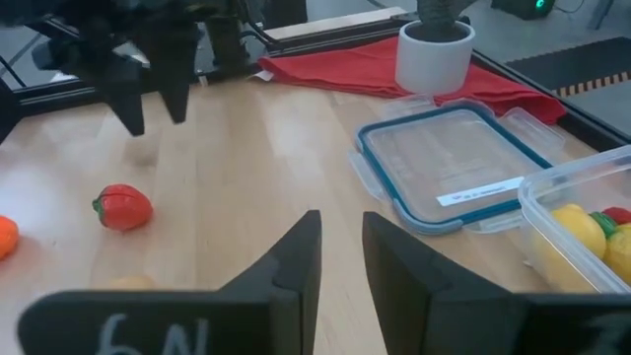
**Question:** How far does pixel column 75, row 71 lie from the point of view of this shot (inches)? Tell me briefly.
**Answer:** Pixel column 75, row 71 sits 11.0 inches from the camera.

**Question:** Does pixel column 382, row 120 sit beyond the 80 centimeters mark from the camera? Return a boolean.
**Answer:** false

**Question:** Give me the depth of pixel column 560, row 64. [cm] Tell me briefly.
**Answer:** Relative to the camera, pixel column 560, row 64 sits at a depth of 213.2 centimeters.

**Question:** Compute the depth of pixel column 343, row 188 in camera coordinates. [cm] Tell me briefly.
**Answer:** The z-distance from the camera to pixel column 343, row 188 is 33.6 centimeters.

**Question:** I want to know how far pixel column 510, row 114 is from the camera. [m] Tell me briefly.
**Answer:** From the viewpoint of this photo, pixel column 510, row 114 is 0.380 meters away.

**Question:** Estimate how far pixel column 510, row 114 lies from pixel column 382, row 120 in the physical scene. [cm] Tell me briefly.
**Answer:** Pixel column 382, row 120 and pixel column 510, row 114 are 15.1 centimeters apart.

